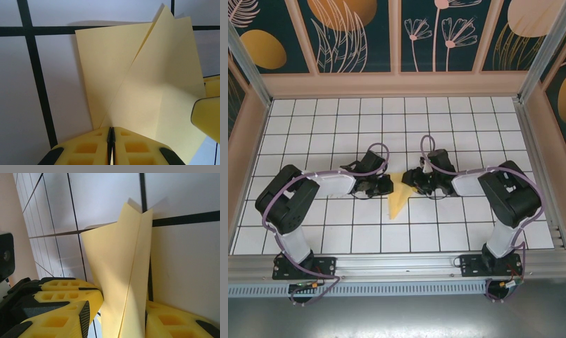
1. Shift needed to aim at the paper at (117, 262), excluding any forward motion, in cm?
Right: 0.4 centimetres, up: 2.0 centimetres.
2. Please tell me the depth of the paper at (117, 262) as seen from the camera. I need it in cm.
~10.9 centimetres.
